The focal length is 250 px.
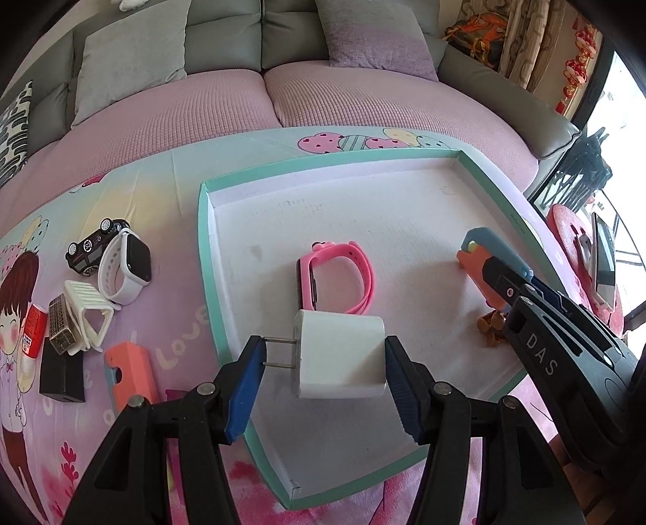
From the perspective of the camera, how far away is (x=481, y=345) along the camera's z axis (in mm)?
158

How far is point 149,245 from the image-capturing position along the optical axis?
0.178 meters

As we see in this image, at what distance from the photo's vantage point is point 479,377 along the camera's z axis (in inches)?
5.79

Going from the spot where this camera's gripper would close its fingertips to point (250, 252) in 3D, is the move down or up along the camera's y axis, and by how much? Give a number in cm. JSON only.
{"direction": "up", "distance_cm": 5.4}

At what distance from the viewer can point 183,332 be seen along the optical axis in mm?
150

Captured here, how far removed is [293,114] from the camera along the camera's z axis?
37.1 centimetres

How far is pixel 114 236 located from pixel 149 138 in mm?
252

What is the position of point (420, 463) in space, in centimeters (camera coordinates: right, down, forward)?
(6.5, 12.2, 12.0)

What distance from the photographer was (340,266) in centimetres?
17.8

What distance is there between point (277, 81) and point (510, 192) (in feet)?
1.982

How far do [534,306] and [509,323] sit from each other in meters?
0.016

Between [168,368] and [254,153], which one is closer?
[168,368]

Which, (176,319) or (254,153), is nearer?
(176,319)

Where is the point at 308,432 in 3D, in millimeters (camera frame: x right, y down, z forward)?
(-8, 92, 127)

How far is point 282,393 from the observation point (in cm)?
13.7

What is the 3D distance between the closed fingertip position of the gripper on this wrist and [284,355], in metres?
0.030

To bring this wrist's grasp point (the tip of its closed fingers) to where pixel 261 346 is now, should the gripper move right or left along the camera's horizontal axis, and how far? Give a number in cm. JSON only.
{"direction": "left", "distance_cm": 2.8}

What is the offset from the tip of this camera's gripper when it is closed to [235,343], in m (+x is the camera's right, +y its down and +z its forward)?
(-0.054, 0.006, 0.016)

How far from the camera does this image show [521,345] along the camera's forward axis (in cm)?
7.0

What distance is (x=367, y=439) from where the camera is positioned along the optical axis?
12.7 centimetres

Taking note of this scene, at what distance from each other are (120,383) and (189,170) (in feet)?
0.728

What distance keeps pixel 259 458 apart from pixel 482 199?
31.9cm

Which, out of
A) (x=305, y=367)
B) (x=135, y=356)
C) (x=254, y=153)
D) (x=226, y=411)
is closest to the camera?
(x=226, y=411)

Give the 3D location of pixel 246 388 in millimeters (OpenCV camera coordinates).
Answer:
(-28, 41, 84)

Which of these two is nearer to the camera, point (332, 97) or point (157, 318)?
point (157, 318)

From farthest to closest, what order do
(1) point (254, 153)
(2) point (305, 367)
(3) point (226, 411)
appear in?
(1) point (254, 153), (2) point (305, 367), (3) point (226, 411)

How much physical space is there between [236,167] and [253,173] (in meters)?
0.062
